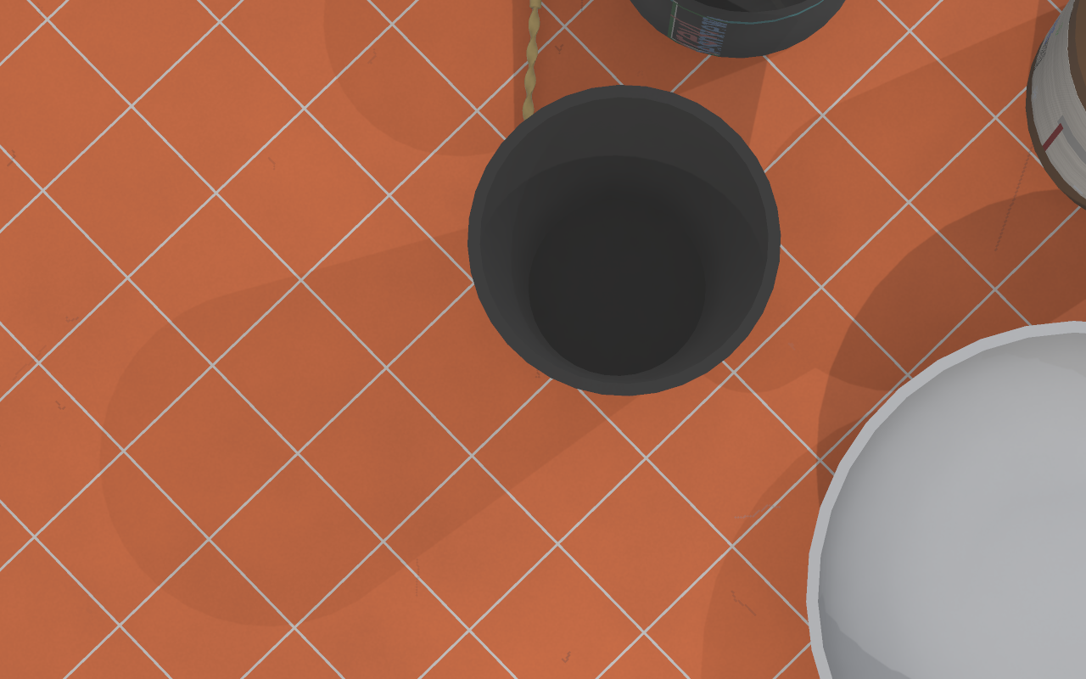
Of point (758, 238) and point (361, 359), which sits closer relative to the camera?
point (758, 238)

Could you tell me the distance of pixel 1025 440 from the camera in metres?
1.168

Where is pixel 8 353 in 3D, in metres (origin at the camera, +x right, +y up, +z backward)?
(-0.141, -0.004, -1.177)

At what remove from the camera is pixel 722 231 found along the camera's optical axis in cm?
113.3

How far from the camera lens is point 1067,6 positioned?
1.113 m

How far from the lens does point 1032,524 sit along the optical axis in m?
1.168

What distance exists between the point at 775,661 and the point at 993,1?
18.4 cm

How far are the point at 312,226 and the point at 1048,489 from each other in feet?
0.674

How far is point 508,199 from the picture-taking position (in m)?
1.103

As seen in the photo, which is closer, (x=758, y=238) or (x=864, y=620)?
(x=758, y=238)

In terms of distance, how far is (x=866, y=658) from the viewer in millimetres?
1154

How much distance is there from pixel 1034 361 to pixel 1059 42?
92mm

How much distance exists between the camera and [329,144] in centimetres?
118.2

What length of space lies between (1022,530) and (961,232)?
0.080 meters

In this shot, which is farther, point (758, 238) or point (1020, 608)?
point (1020, 608)

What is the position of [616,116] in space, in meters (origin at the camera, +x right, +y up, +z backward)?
(0.018, 0.054, -1.092)

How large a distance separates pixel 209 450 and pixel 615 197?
126mm

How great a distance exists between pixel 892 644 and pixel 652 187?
0.134m

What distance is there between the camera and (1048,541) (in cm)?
116.8

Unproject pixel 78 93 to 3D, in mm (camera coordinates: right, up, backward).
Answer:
(-123, 65, -1183)

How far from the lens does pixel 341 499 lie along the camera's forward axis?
1.173m
